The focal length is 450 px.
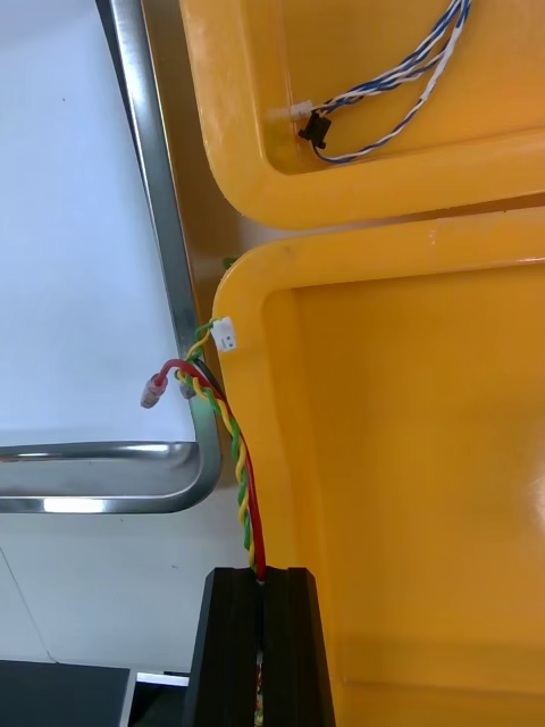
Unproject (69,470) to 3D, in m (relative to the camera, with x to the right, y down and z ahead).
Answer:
(-0.107, 0.059, 0.247)

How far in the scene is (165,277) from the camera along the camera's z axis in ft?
0.59

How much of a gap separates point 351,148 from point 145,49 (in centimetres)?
8.2

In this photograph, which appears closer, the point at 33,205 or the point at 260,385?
the point at 260,385

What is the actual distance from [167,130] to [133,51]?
26 millimetres

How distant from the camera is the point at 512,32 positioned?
0.512 ft

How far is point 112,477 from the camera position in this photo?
0.24m

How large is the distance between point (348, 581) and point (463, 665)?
90 mm

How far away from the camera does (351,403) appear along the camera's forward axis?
0.22 metres

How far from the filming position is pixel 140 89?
0.516 ft

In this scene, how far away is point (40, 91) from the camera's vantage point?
18.7 centimetres

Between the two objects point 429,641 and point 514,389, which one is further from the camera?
point 429,641

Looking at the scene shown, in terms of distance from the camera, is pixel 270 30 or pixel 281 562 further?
pixel 281 562

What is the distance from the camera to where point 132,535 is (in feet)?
0.91

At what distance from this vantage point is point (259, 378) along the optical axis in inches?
5.86

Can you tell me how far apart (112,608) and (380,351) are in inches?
10.01

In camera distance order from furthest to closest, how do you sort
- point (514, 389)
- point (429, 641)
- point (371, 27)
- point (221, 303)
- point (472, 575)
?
point (429, 641) > point (472, 575) > point (514, 389) > point (371, 27) > point (221, 303)

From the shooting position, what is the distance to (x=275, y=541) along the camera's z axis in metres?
0.17

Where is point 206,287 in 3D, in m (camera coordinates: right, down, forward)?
(-0.027, -0.035, 0.210)

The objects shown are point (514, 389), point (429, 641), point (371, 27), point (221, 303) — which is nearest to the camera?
point (221, 303)

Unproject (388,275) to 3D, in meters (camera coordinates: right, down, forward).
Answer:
(0.037, -0.026, 0.131)

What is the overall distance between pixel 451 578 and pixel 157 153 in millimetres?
256

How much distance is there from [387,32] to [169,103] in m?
0.09
